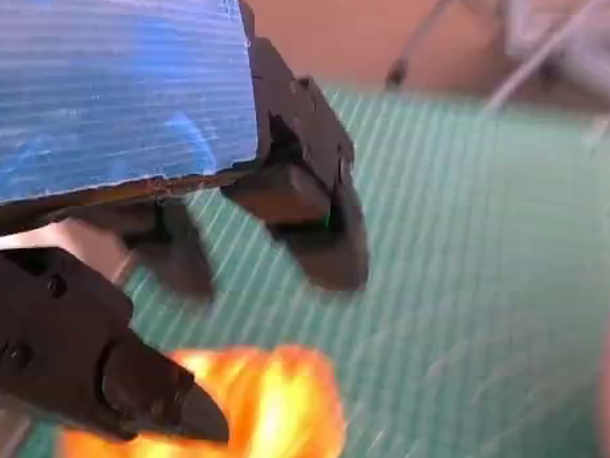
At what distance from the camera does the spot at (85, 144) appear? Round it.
6 centimeters
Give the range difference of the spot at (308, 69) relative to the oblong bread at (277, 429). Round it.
135 centimeters
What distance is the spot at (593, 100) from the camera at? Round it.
139 centimeters
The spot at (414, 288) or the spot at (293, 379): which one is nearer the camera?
The spot at (293, 379)
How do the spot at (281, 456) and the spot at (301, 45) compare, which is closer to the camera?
The spot at (281, 456)
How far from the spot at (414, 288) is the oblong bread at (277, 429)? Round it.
13 centimeters
